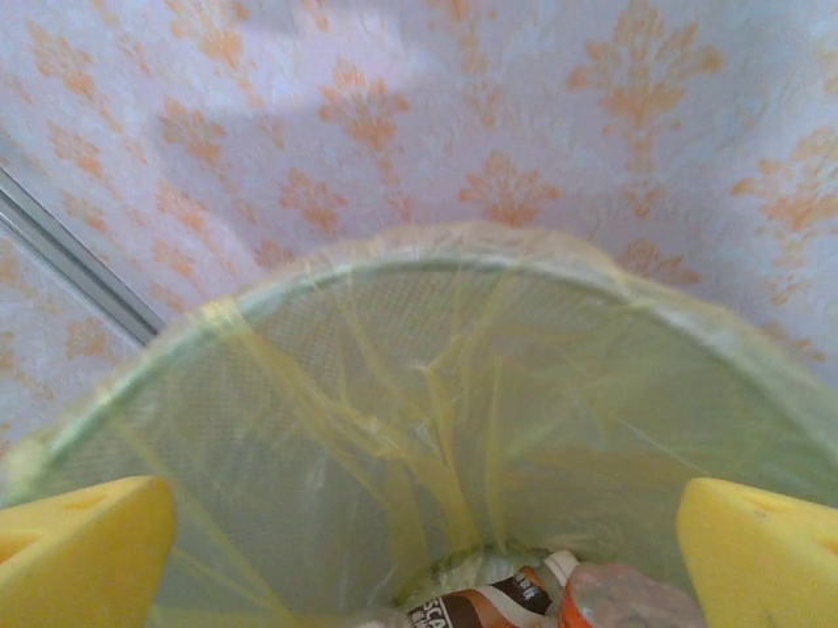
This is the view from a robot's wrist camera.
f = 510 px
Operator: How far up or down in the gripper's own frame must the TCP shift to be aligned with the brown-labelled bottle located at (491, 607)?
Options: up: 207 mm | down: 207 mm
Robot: down: 207 mm
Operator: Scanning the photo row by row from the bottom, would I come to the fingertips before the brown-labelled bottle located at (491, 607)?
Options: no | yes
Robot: no
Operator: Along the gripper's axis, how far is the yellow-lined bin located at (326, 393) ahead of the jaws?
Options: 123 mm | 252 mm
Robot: 123 mm
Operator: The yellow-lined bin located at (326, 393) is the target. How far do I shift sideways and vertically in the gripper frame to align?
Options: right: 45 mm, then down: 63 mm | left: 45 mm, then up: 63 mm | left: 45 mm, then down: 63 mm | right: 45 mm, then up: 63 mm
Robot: left: 45 mm, then down: 63 mm
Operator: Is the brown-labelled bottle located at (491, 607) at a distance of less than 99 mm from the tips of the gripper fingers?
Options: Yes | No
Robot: No
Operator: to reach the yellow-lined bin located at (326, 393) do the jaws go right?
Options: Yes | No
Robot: No
